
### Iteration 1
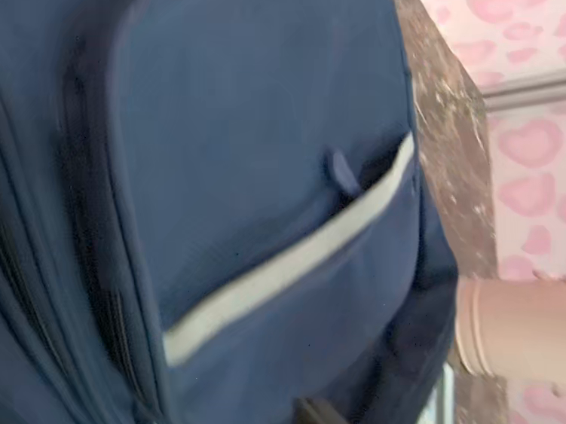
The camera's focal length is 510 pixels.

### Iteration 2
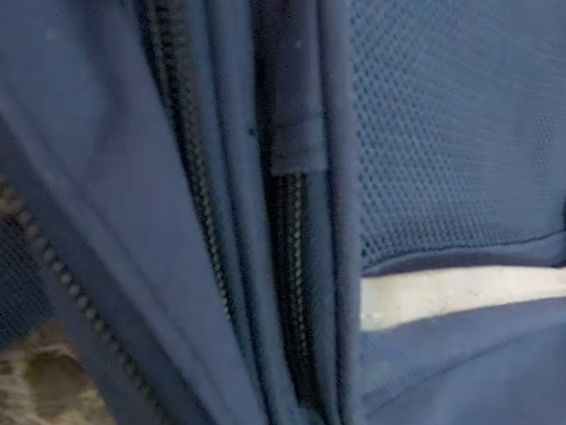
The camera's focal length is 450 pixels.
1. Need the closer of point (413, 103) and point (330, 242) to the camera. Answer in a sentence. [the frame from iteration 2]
Point (330, 242) is nearer.
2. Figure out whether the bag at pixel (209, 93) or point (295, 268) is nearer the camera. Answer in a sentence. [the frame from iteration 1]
The bag at pixel (209, 93) is in front.
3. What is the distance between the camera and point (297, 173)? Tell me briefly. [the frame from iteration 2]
Somewhere near 7.6 cm.
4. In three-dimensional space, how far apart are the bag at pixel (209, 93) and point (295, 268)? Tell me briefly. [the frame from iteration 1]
7.7 cm or so.
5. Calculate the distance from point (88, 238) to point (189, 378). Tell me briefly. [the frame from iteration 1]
roughly 5.6 cm
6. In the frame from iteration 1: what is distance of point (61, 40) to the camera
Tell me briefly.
Roughly 13.3 cm from the viewpoint.
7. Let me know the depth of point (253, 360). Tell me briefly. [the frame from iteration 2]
7.5 cm or so.
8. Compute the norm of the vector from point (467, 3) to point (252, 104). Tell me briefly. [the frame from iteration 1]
About 63.0 cm, straight-line.
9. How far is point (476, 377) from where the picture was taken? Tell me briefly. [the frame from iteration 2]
11.7 cm.
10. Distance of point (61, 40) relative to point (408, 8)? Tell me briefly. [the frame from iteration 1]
About 57.2 cm apart.
